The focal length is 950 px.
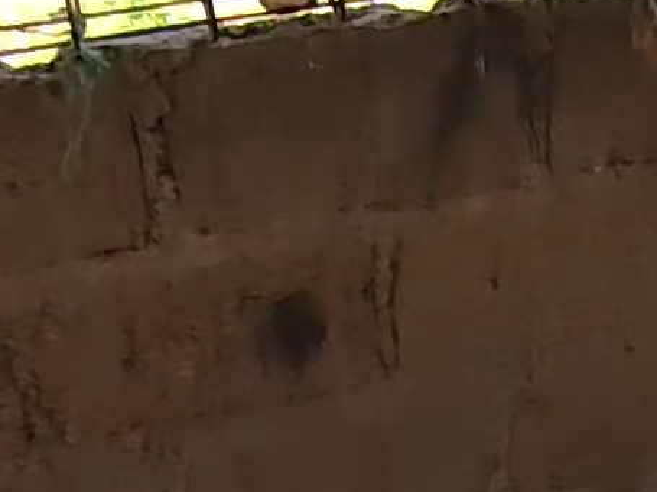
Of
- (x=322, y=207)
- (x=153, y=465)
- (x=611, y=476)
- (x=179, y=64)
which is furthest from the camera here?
(x=611, y=476)

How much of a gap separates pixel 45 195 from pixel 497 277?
0.399m

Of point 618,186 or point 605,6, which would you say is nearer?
point 605,6

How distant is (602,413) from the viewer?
94.0cm

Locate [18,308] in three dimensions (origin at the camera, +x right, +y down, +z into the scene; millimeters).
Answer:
(-251, 50, 775)

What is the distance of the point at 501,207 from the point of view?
32.50 inches

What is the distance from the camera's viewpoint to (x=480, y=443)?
0.937m

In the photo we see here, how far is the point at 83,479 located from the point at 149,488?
6.1 centimetres

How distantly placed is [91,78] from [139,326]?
224 millimetres

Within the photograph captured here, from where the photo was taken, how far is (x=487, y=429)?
93.2 cm

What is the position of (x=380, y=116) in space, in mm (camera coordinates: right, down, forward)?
(42, -104, 757)

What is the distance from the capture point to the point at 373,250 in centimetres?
81.8

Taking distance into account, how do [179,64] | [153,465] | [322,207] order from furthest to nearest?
[153,465], [322,207], [179,64]

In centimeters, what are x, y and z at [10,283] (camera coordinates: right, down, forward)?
(-25.4, 3.0, 76.4)

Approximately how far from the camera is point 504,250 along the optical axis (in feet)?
2.785

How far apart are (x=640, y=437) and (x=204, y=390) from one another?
0.445m

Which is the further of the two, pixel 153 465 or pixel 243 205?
pixel 153 465

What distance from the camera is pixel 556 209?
834 mm

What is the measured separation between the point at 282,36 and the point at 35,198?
8.93 inches

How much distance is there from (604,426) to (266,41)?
1.697 ft

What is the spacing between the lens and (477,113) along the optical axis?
773 mm

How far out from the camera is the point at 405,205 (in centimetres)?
80.7
